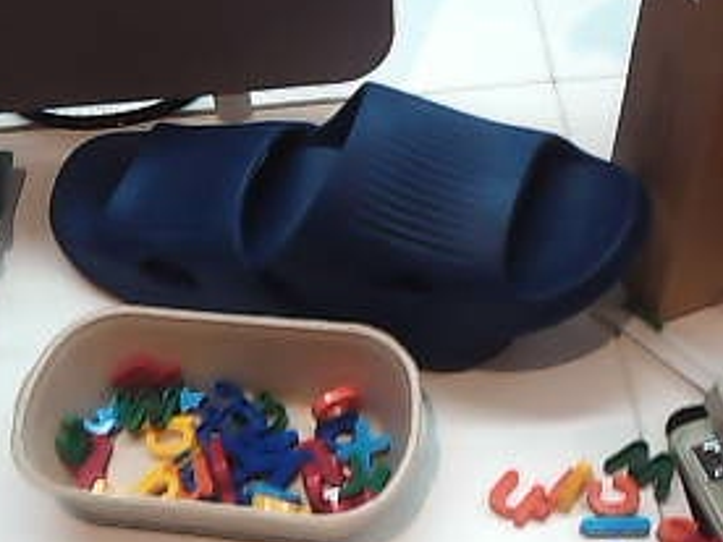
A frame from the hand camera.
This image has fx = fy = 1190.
**Question:** Quick one: the surface at (420, 323) nearer the lens than the surface at (580, 140)? Return a boolean.
**Answer:** true

**Question:** is the surface at (451, 1) further away than 200 centimetres from cam
Return a boolean.
**Answer:** false

**Question:** How much distance separates the camera from the surface at (74, 64)? A rough figure will do. Say it as you would aloud.
**Answer:** seventy-one centimetres

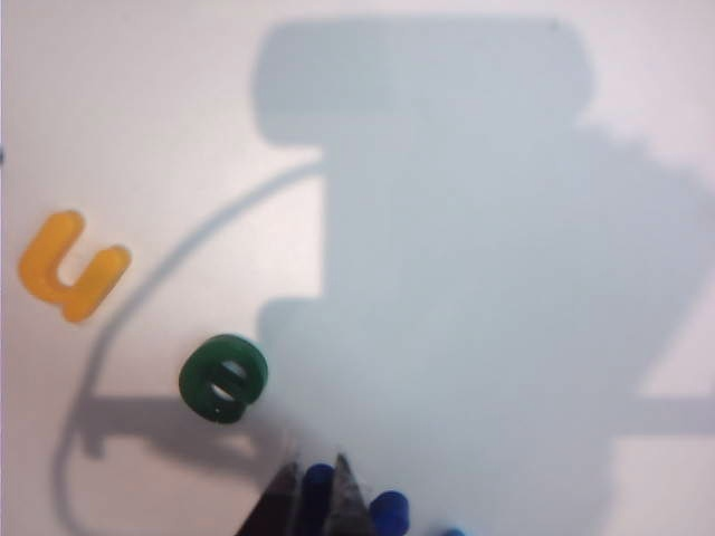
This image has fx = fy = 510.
**Question:** is the surface at (369, 229) further away than 6 centimetres from cam
Return a boolean.
**Answer:** true

**Question:** How much distance separates the camera from the surface at (340, 171)? A rough figure will do. Say it as you would aloud.
**Answer:** thirteen centimetres

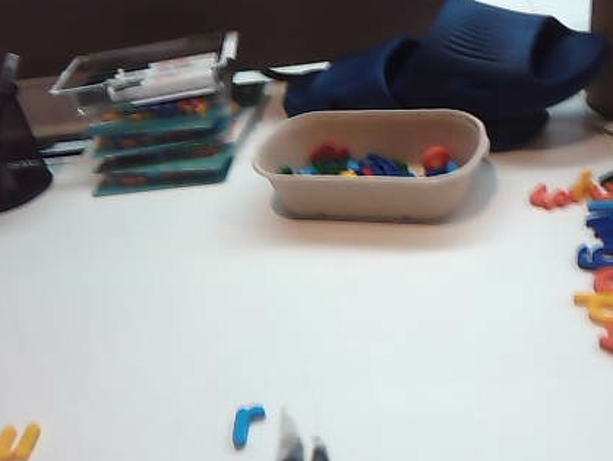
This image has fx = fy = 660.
**Question:** is the surface at (27, 50) further away than 200 centimetres from cam
Return a boolean.
**Answer:** false

**Question:** How much distance separates the camera from the light blue letter @ (245, 423)? A rough figure will do. Say it as you would aloud.
**Answer:** thirty-nine centimetres

